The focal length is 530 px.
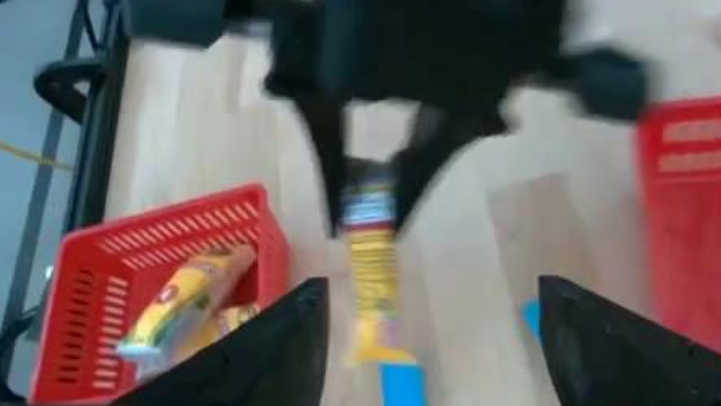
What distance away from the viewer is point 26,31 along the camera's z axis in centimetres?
226.0

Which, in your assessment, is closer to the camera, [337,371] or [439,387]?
[439,387]

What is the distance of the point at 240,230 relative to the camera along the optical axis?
13.72 inches

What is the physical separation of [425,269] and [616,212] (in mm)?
115

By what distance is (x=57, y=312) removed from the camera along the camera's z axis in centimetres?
33.3

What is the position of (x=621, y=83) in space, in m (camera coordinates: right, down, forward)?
(0.089, -0.041, 0.175)

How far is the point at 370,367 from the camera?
30.4cm

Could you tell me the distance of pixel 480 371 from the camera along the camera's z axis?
28.1 centimetres

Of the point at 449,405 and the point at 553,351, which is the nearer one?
the point at 553,351

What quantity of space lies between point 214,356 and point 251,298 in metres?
0.276

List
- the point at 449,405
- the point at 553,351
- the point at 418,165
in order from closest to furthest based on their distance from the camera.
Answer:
the point at 553,351 < the point at 418,165 < the point at 449,405

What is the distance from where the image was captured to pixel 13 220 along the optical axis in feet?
6.015

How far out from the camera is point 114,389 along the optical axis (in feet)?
1.142

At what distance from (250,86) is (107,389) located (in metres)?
0.248

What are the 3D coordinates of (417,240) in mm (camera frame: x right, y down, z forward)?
(36, 23, 328)

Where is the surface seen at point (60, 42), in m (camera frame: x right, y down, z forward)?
(-1.194, -0.640, 2.129)

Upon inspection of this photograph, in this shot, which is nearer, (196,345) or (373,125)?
(196,345)

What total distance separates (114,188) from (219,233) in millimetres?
147

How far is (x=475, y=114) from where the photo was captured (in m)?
0.181

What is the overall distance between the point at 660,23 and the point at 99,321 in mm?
419

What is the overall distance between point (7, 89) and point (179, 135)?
2.130m

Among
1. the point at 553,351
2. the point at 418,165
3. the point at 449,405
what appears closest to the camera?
the point at 553,351

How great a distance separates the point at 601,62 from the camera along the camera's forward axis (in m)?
0.175
